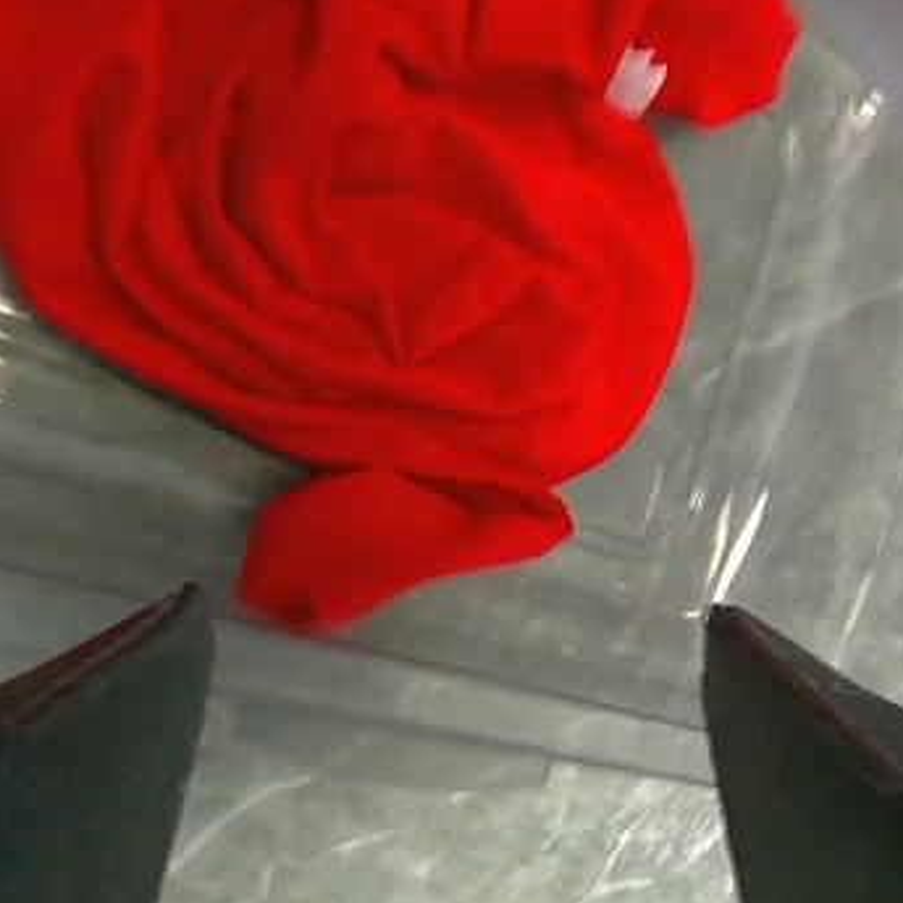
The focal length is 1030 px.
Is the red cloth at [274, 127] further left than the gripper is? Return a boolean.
true
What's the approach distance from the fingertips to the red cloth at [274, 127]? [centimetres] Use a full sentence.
Measured along the approach axis, the fingertips are short of the red cloth at [274, 127] by 14.4 cm.
